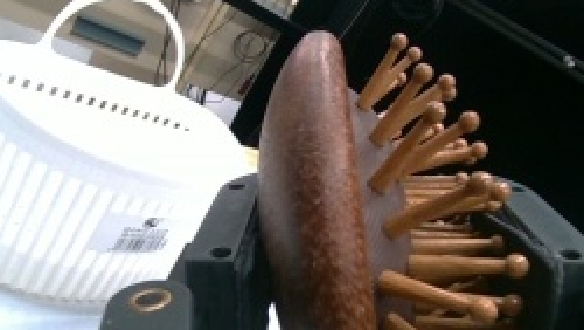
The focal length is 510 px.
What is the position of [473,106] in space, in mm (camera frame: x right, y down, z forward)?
(519, -167, 1430)

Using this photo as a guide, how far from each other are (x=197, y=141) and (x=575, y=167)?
1.132 meters

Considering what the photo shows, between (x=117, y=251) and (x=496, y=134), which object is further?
(x=496, y=134)

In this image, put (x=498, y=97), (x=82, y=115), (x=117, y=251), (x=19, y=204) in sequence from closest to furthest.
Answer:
(x=19, y=204) < (x=117, y=251) < (x=82, y=115) < (x=498, y=97)

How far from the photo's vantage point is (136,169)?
25.3 cm

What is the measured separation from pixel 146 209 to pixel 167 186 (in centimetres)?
1.8

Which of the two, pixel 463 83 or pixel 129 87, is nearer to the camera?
pixel 129 87

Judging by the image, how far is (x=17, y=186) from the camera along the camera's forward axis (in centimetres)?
24.9

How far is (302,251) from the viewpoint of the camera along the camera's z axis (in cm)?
7.6

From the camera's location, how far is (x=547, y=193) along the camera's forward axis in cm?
125.7

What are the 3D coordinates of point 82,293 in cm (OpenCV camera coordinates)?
(-11.8, 7.3, 29.1)

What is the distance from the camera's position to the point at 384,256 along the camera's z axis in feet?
0.288

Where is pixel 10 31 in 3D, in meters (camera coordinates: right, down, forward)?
(-1.141, -0.540, 2.136)

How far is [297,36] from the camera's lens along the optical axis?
151.7 cm

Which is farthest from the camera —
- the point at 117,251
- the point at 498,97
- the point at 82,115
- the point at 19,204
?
the point at 498,97

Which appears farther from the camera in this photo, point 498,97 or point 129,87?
point 498,97

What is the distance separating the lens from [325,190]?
77 millimetres

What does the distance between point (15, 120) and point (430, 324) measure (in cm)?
22.1

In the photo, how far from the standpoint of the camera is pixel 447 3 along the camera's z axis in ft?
4.937

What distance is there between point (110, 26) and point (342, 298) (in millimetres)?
1624

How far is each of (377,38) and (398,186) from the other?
5.184ft

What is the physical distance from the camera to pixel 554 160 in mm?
1248

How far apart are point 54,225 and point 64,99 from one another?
102 mm
